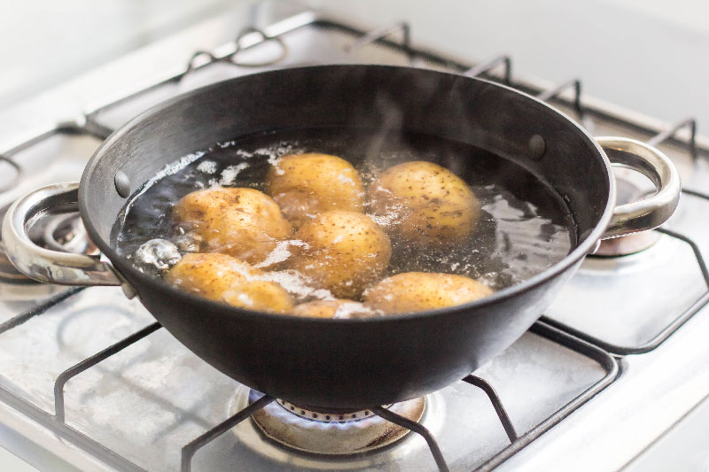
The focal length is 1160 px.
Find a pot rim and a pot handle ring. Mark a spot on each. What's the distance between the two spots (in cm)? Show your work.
Pot rim: pixel (398, 316), depth: about 54.1 cm
Pot handle ring: pixel (651, 171), depth: about 67.9 cm
Difference in the image plane: about 17.1 cm
Depth difference = 67.9 - 54.1 = 13.8 cm
Straight-line distance = sqrt(difference in the image plane^2 + depth difference^2) = sqrt(17.1^2 + 13.8^2) = 22.0 cm
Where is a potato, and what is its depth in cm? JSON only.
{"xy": [229, 282], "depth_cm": 64.4}
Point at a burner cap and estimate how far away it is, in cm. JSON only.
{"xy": [332, 426], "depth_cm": 68.2}
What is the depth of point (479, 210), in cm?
72.6
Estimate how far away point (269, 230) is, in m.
0.70
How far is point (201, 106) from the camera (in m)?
0.76
